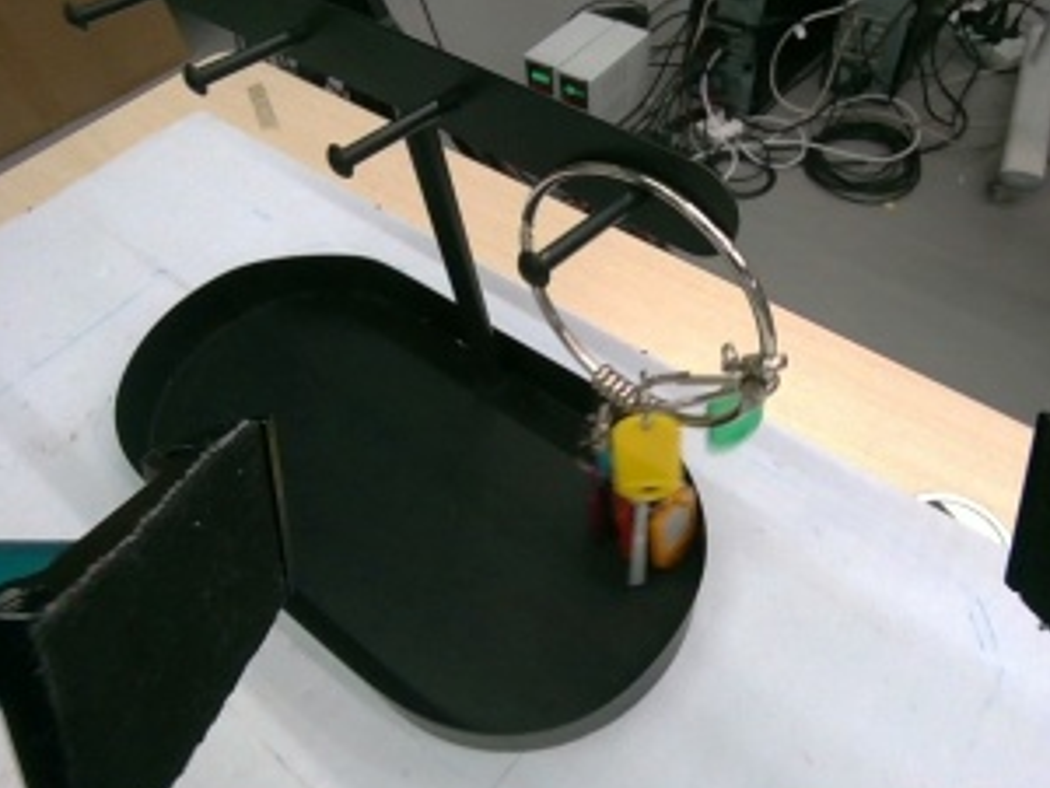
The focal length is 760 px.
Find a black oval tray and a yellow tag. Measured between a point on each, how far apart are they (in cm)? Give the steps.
Black oval tray: pixel (456, 569), depth ≈ 32.5 cm
Yellow tag: pixel (645, 432), depth ≈ 24.3 cm
Offset across the image ≈ 9.4 cm
Depth offset = 32.5 - 24.3 = 8.2 cm
Distance = sqrt(offset across the image^2 + depth offset^2) = sqrt(9.4^2 + 8.2^2) = 12.5 cm
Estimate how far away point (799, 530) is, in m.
0.33
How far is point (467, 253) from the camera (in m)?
0.30
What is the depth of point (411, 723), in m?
0.29
